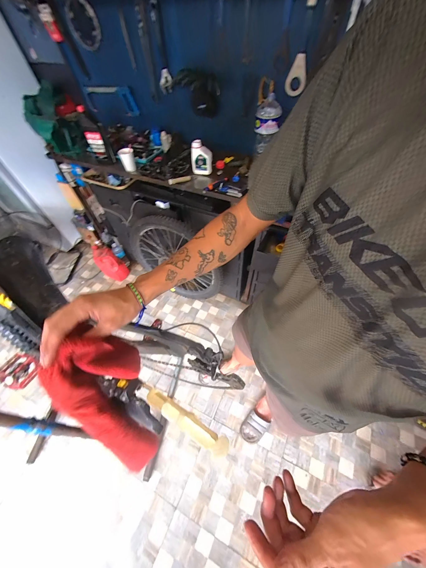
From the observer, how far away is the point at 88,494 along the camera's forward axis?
1.073 m

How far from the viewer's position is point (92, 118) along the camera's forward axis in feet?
3.612

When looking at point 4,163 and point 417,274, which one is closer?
point 417,274

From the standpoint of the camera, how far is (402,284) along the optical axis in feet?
0.628

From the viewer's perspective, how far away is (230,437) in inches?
47.08

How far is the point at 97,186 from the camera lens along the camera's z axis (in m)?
1.296

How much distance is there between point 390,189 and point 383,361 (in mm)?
171

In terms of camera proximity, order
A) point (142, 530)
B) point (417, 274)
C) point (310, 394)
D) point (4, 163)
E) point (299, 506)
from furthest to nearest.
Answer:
1. point (4, 163)
2. point (142, 530)
3. point (310, 394)
4. point (299, 506)
5. point (417, 274)

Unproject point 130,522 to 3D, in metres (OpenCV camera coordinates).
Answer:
(-0.393, 1.135, 1.011)

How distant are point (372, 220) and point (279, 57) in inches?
40.89

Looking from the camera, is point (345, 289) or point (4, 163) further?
point (4, 163)

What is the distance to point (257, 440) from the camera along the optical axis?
1.163 metres

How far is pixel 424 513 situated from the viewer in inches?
8.44

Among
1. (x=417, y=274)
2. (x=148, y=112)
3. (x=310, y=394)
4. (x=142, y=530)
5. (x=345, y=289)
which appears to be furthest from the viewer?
(x=148, y=112)

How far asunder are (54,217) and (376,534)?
2.396m

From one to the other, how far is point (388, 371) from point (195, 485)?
1.294m

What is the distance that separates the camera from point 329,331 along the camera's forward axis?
0.916 feet

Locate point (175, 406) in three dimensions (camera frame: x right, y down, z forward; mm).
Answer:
(-49, 161, 278)

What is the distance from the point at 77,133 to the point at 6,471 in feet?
6.207

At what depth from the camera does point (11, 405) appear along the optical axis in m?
1.299

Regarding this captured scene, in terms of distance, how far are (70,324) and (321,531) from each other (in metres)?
0.376

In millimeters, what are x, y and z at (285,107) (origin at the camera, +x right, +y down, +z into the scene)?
(325, -789, 947)

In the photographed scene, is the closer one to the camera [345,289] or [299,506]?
[345,289]
